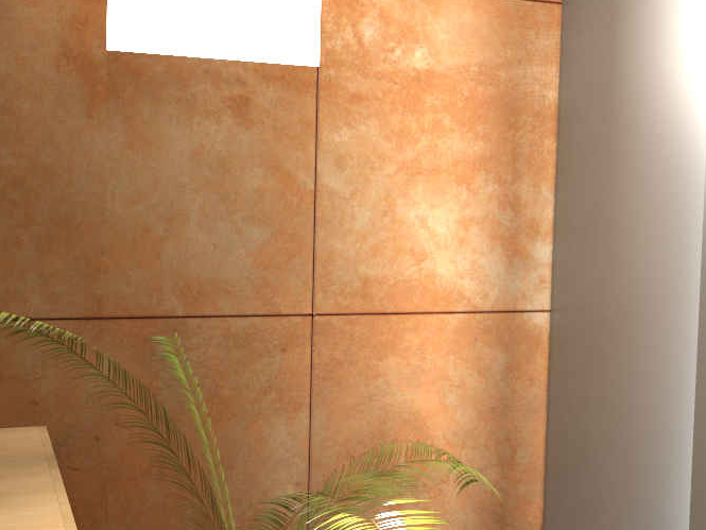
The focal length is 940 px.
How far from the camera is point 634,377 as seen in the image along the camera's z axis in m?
2.65

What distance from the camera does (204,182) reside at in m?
2.60

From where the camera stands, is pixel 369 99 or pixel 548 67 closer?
pixel 369 99

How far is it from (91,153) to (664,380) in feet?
5.38

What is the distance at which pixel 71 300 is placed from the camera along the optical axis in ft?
8.14

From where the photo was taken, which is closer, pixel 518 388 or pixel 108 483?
pixel 108 483

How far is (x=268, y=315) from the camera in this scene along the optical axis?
8.82 ft

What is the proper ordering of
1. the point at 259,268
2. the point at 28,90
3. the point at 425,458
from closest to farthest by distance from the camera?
the point at 28,90 < the point at 259,268 < the point at 425,458

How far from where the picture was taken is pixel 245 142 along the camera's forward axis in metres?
2.63

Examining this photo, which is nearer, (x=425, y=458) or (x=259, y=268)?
(x=259, y=268)

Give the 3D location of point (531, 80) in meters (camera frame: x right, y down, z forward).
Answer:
(0.56, -0.58, 2.97)

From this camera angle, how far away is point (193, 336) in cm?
261

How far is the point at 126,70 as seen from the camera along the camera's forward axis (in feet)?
8.21

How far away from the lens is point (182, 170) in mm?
2574

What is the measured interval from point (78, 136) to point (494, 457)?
1.60 m

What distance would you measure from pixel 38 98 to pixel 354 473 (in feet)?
4.57

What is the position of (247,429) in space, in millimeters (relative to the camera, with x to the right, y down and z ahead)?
(-301, 471, 2684)

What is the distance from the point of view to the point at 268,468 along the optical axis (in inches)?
107

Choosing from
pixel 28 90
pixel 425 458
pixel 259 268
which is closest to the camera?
pixel 28 90

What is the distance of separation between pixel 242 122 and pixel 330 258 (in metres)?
0.47

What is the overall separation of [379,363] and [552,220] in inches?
28.9

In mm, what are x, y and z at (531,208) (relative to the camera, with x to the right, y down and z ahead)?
(562, -177, 2992)

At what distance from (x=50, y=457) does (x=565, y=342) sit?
5.22ft
